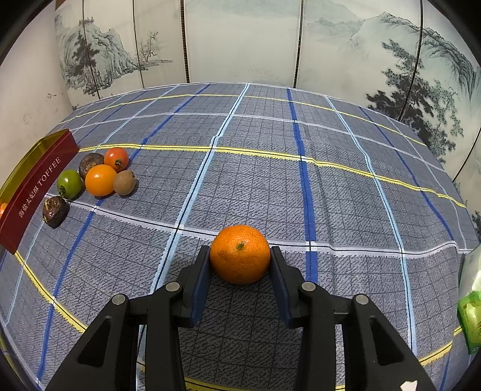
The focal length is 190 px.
### Can you tell whether the red tomato at column 116, row 158 is farther from the camera or closer to it than the orange fruit at column 239, row 250?
(A) closer (B) farther
(B)

### is the orange fruit at column 239, row 250 narrow enough for a gripper opening of 7 centimetres?
(A) Yes (B) No
(A)

### Direction check: does moving the orange fruit at column 239, row 250 to the red tomato at column 116, row 158 mean going left or right in the image?
(A) right (B) left
(B)

